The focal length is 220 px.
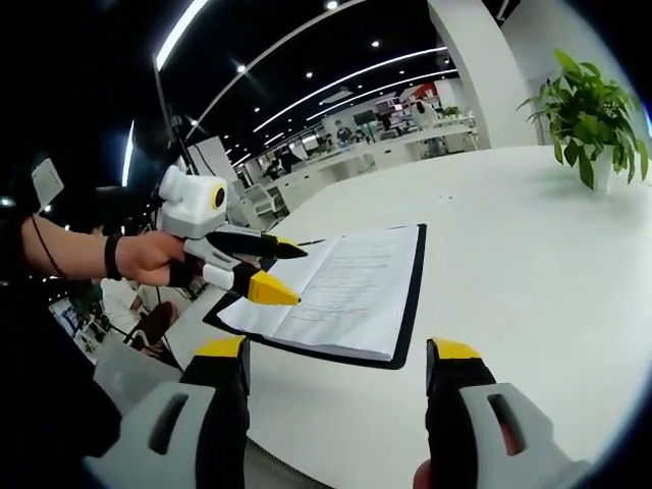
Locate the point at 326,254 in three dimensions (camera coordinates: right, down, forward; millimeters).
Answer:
(-18, 10, 474)

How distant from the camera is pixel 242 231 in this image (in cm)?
27.0

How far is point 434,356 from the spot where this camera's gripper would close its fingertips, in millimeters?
68

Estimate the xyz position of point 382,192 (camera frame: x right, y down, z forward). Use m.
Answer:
(0.172, -0.206, 0.743)

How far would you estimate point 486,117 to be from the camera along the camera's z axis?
1.685 metres

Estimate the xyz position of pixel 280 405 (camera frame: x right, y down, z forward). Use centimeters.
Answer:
(-6.4, 18.6, 20.1)

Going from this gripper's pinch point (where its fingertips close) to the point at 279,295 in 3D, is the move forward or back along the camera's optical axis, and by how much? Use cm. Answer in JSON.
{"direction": "forward", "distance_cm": 6.9}

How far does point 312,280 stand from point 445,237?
26.2 centimetres

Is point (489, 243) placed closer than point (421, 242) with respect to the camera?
Yes

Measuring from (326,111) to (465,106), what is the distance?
14.584 feet

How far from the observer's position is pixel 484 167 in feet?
1.926

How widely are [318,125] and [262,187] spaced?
11.248 ft

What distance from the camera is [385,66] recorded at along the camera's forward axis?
4360 mm

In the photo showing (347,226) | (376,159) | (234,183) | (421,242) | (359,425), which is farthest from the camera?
(234,183)

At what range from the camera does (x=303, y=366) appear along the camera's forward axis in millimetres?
248

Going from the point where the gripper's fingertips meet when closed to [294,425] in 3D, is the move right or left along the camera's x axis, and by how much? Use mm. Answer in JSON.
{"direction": "left", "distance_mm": 47}

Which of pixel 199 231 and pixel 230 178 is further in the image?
pixel 230 178

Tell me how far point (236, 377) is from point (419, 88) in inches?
298.86

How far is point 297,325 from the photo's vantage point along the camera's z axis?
30.5cm

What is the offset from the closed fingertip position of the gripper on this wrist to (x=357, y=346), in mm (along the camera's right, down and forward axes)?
(22, 50, 103)

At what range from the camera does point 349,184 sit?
3.444ft

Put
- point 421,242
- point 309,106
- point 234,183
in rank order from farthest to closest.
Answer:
point 309,106 → point 234,183 → point 421,242

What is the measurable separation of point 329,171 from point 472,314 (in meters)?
3.020

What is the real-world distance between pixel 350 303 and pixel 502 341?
0.212 metres

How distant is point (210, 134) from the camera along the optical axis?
4.070m

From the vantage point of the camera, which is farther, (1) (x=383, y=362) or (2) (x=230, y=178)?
(2) (x=230, y=178)

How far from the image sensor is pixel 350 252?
439mm
